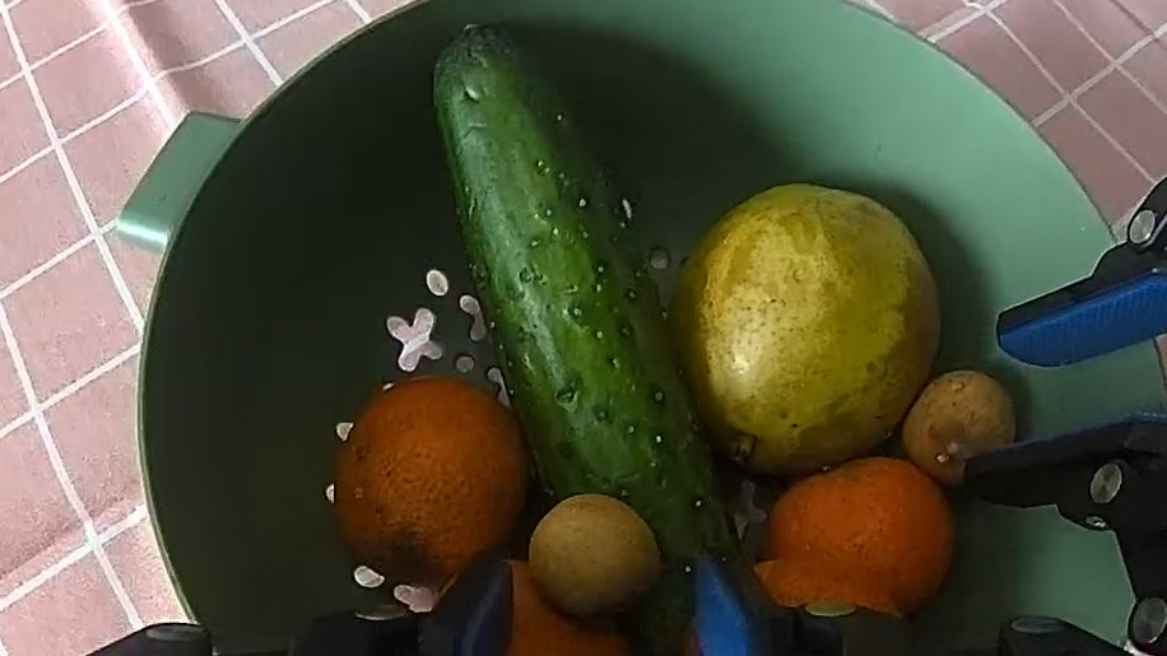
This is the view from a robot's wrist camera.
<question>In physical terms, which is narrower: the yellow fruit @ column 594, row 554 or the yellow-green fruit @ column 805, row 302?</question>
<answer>yellow fruit</answer>
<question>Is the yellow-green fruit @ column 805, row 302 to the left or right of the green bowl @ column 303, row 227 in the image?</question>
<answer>right</answer>
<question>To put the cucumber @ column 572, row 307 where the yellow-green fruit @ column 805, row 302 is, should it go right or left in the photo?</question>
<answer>right</answer>
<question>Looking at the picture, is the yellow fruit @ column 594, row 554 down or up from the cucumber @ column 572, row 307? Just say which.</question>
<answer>down</answer>
